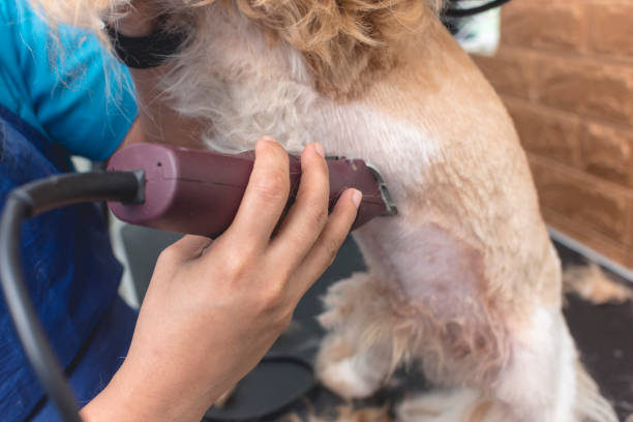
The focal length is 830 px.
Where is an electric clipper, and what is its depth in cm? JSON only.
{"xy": [223, 187], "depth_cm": 52.3}
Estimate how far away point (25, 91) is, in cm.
67.9
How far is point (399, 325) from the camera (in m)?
0.746
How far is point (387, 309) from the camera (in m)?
0.759
